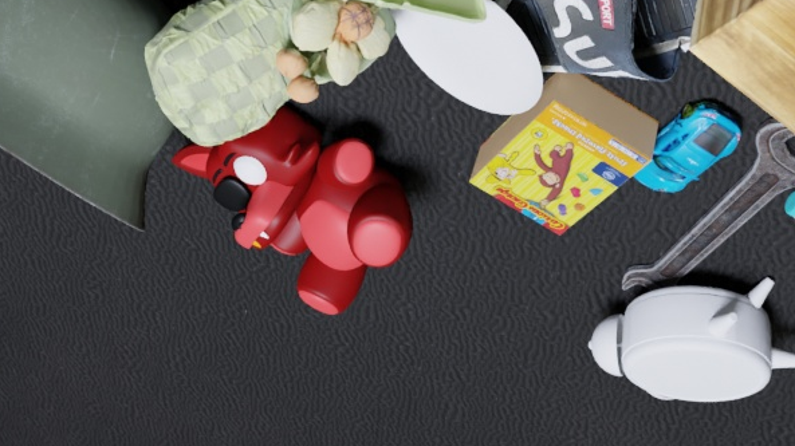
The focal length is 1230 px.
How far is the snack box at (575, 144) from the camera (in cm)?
96.2
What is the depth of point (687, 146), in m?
0.922
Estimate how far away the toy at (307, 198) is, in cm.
102.7
